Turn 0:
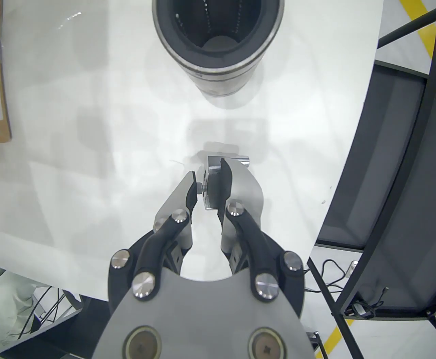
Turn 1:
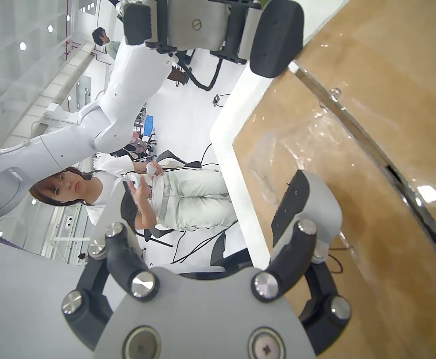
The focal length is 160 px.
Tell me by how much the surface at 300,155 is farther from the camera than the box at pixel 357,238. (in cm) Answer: Estimated 4.2 cm.
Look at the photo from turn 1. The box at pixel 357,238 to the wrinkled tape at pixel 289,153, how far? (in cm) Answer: Looks like 8.2 cm.
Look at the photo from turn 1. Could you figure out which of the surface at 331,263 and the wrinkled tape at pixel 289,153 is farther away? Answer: Looks like the wrinkled tape at pixel 289,153.
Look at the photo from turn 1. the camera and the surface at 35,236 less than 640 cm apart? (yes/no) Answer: Yes
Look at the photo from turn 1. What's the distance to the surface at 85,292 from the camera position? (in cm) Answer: 6.2 cm.
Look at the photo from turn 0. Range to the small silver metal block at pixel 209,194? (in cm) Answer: It's 12.4 cm away.
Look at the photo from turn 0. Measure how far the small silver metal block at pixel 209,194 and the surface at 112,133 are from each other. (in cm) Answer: About 10.7 cm apart.
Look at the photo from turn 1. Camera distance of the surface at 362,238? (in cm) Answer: Close to 9.4 cm.
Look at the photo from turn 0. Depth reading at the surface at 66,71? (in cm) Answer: Depth: 13.3 cm.
